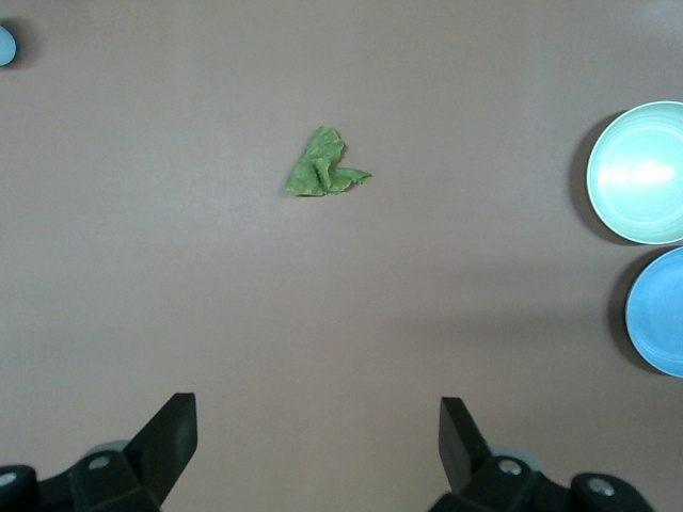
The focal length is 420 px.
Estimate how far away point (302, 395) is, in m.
0.655
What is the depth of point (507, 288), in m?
0.623
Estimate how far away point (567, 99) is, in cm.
59.4
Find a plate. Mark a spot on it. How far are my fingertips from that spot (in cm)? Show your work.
Where the fingertips would meet: pixel (318, 416), depth ~ 16.4 cm
Plate: pixel (634, 176), depth ~ 58.5 cm
Ahead = object depth - fingertip depth = 58.5 - 16.4 = 42.1 cm
Right of the fingertips ~ 42.4 cm
Down from the fingertips ~ -18.2 cm
Total distance = sqrt(ahead**2 + right**2 + down**2) = sqrt(42.1**2 + 42.4**2 + (-18.2)**2) = 62.5 cm
